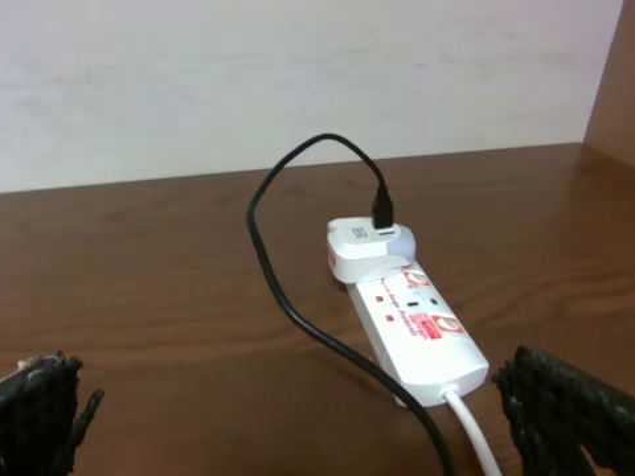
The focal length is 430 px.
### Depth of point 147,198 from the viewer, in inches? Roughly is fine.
21 in

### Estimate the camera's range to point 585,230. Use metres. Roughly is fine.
0.47 m

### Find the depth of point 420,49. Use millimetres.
583 mm

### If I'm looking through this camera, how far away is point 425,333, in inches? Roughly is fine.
12 in

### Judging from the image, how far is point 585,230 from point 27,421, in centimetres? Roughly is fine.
52 cm

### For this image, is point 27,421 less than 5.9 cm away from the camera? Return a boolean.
False

